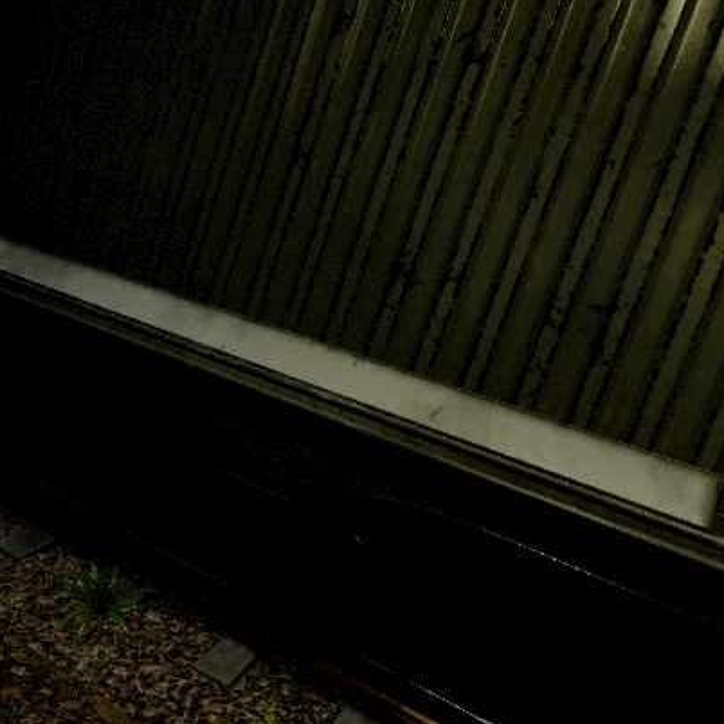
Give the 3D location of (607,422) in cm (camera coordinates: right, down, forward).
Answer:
(118, 30, 281)

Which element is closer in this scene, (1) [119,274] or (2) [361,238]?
(2) [361,238]

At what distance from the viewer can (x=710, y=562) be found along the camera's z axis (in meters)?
2.37

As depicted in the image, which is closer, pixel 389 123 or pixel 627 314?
pixel 627 314

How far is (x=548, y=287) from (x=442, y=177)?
83 centimetres

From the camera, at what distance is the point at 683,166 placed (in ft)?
9.32

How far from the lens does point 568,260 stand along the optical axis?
296cm

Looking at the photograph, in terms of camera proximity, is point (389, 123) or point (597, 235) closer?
point (597, 235)

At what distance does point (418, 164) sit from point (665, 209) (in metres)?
1.26

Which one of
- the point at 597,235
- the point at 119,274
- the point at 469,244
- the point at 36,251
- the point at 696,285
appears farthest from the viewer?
the point at 36,251

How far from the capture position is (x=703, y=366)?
2.71 meters

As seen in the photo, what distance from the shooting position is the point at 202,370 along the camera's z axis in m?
3.35

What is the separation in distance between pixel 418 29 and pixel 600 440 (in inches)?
96.1

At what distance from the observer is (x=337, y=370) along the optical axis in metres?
3.18

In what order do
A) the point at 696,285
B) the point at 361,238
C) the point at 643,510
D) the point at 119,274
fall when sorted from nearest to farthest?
the point at 643,510 → the point at 696,285 → the point at 361,238 → the point at 119,274

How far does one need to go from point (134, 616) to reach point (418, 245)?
8.50ft

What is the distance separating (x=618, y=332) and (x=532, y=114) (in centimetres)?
122

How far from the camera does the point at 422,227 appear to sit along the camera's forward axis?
3240 mm

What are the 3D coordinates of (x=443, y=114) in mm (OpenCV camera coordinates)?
(434, -1311, 3305)

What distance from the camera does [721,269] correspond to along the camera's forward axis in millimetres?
2724

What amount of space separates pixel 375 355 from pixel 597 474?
1.29 metres

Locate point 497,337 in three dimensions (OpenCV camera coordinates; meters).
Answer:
(0.69, -0.11, 3.02)

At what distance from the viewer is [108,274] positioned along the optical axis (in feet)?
12.8
